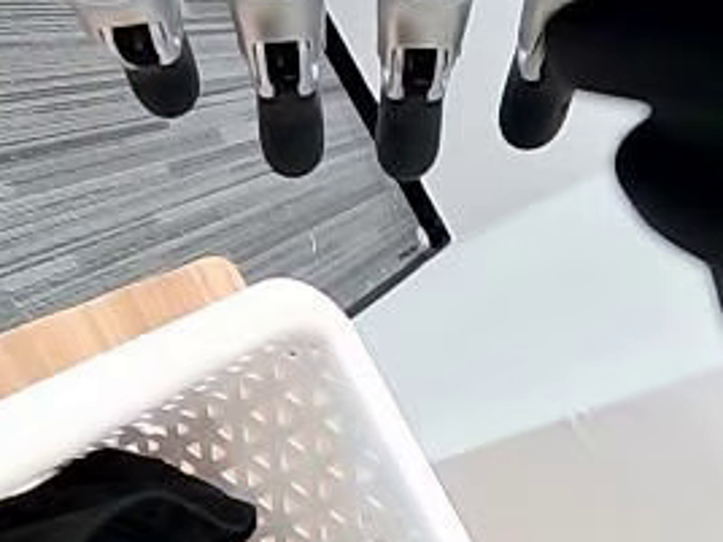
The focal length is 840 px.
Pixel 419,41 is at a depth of 164 mm.
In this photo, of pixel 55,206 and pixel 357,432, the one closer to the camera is pixel 357,432.
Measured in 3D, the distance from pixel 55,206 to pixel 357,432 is 896 mm.
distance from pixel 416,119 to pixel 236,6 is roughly 55 mm
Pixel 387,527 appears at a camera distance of 300 mm.
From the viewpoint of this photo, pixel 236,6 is 154 mm away.
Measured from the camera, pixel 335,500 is 301 mm away.
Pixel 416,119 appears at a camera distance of 193 mm.
